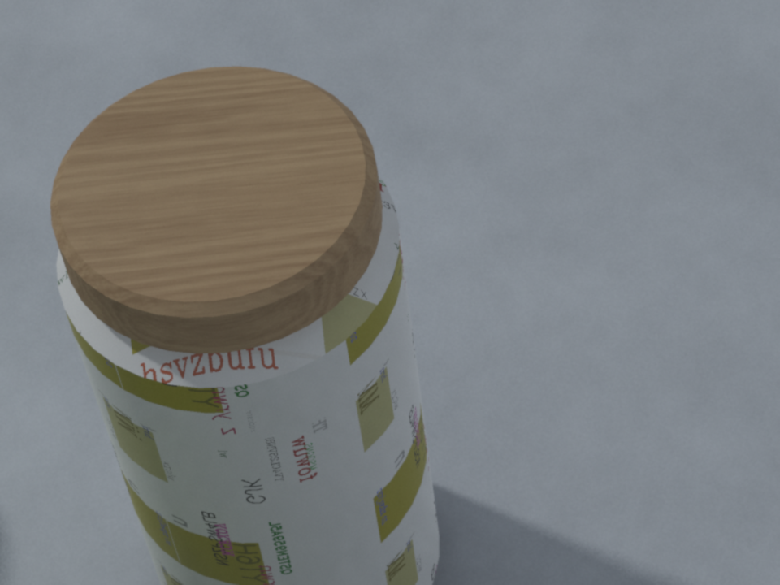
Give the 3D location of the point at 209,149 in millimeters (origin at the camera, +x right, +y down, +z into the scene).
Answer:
(-34, -27, 387)

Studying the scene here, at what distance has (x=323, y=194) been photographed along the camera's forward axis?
378 millimetres

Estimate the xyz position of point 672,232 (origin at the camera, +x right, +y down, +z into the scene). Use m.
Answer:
(0.075, -0.016, 0.546)

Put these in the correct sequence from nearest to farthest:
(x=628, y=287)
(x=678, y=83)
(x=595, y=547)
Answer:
1. (x=595, y=547)
2. (x=628, y=287)
3. (x=678, y=83)

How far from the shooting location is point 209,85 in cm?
39.7

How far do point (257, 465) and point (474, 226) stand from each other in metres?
0.170

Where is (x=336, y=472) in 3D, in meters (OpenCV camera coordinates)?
(-0.011, 0.036, 0.410)

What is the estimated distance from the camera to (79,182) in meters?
0.385

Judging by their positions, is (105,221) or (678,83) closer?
(105,221)

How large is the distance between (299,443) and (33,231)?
193 millimetres

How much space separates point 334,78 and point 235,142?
8.16 inches

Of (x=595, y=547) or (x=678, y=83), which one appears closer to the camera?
(x=595, y=547)

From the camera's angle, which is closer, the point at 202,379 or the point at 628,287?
the point at 202,379

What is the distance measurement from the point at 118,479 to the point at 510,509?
0.099 metres

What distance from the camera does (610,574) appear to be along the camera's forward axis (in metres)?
0.485

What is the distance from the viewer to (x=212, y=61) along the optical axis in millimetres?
600

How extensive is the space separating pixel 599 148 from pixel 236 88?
192 millimetres

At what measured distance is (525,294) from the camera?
0.538 m

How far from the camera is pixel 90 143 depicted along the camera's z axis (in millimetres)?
391

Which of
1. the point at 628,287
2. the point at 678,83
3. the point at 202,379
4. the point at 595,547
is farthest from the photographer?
the point at 678,83

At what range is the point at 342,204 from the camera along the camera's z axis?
0.376 metres

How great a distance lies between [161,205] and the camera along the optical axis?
379 mm
